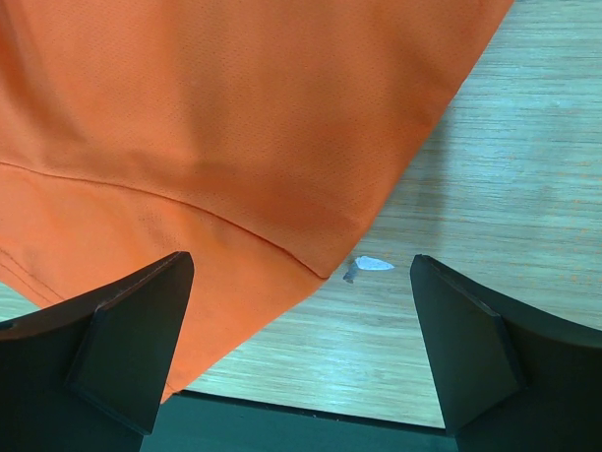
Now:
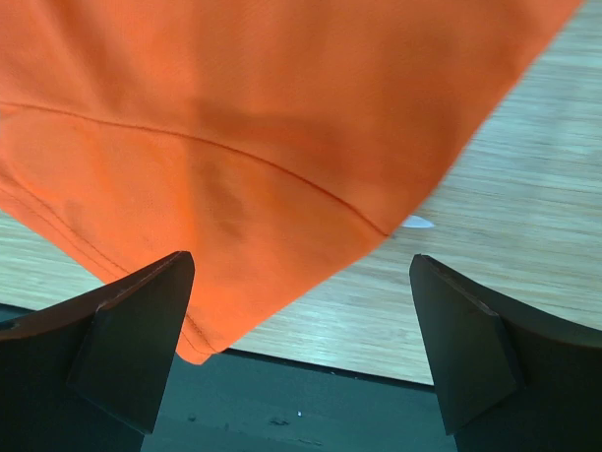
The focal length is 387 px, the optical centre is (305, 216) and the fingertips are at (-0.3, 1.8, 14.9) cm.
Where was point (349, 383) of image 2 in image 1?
[332, 425]
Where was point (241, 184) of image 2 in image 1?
[181, 231]
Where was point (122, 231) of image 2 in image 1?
[79, 276]
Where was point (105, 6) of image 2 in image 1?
[46, 68]
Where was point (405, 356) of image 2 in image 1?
[384, 396]
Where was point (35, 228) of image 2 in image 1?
out of view
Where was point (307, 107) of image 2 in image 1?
[243, 159]
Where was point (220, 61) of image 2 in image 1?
[156, 117]
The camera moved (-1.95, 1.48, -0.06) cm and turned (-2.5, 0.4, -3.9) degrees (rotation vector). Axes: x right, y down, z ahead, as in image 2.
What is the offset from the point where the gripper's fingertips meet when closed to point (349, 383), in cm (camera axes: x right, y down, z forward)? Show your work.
In image 1: (332, 425)
Lens distortion: small
With the camera's turn undone = (332, 425) rotated by (2.5, -0.4, 3.9) degrees = (315, 405)
Shift in x = 315 − 349 = -34 px
Pixels from centre = 315 − 305 = 10 px
Depth = (focal length × move right − pixels from centre × move ahead) ÷ shift = (387 × (-1.95) − 10 × (-0.06)) ÷ (-34) = (-754.65 − (-0.6)) ÷ (-34) = -754.05 ÷ (-34) = 22.2 cm
Right of the camera = (x − centre x) × depth ÷ focal length = (349 − 305) × 22.2 ÷ 387 = 2.5 cm
Down from the camera = (y − centre y) × depth ÷ focal length = (383 − 216) × 22.2 ÷ 387 = 9.6 cm
Offset = (right, down, depth) − fingertips = (2.5, 9.6, 22.2) − (-0.3, 1.8, 14.9) = (2.8, 7.8, 7.3) cm
Would closing now pinch that exact spot? no
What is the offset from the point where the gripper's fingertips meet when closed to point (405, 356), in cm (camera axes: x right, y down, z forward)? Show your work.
In image 1: (384, 396)
Lens distortion: small
With the camera's turn undone = (384, 396) rotated by (2.5, -0.4, 3.9) degrees = (368, 380)
Shift in x = 368 − 405 = -37 px
Pixels from centre = 368 − 305 = 63 px
Depth = (focal length × move right − pixels from centre × move ahead) ÷ shift = (387 × (-1.95) − 63 × (-0.06)) ÷ (-37) = (-754.65 − (-3.78)) ÷ (-37) = -750.87 ÷ (-37) = 20.3 cm
Right of the camera = (x − centre x) × depth ÷ focal length = (405 − 305) × 20.3 ÷ 387 = 5.2 cm
Down from the camera = (y − centre y) × depth ÷ focal length = (356 − 216) × 20.3 ÷ 387 = 7.3 cm
Offset = (right, down, depth) − fingertips = (5.2, 7.3, 20.3) − (-0.3, 1.8, 14.9) = (5.5, 5.5, 5.4) cm
Would closing now pinch that exact spot? no
